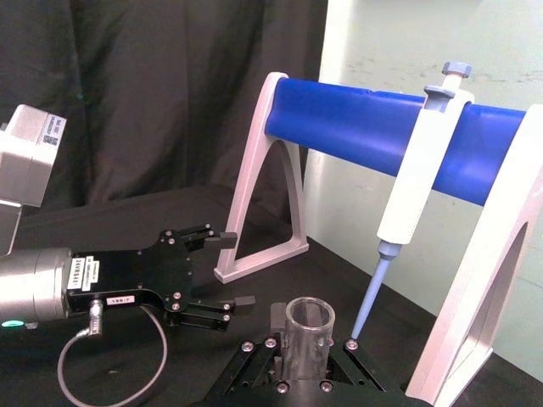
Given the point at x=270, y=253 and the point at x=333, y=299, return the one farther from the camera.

The point at x=270, y=253.

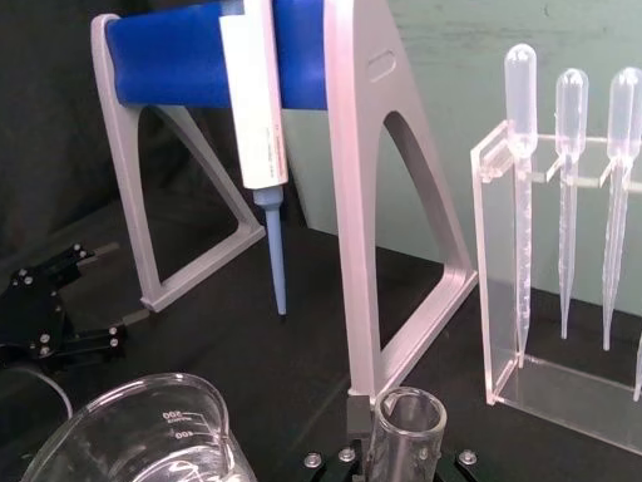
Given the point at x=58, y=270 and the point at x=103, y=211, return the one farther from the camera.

The point at x=103, y=211.

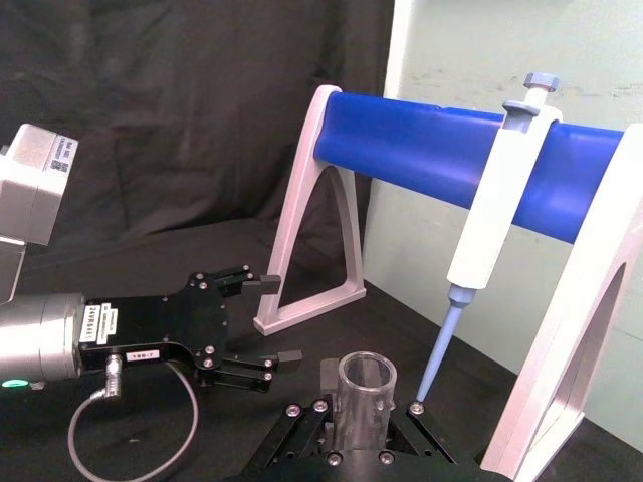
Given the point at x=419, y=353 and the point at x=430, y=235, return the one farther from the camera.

The point at x=430, y=235.

